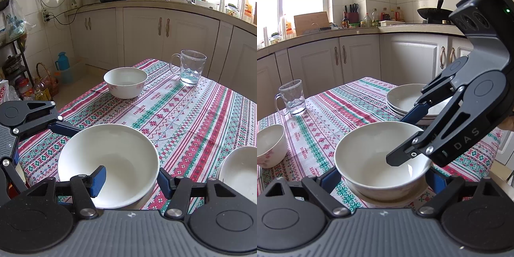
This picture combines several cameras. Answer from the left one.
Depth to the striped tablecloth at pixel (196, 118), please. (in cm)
about 31.1 centimetres
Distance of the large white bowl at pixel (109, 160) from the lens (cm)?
about 17.7 centimetres
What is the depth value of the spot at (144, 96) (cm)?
about 37.2 centimetres
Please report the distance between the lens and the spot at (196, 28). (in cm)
about 68.7 centimetres
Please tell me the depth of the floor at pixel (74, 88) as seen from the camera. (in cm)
about 143.8 centimetres
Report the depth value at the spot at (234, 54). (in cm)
about 63.1 centimetres
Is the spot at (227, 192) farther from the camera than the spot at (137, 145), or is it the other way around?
the spot at (137, 145)
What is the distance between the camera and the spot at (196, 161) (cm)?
about 23.7 centimetres
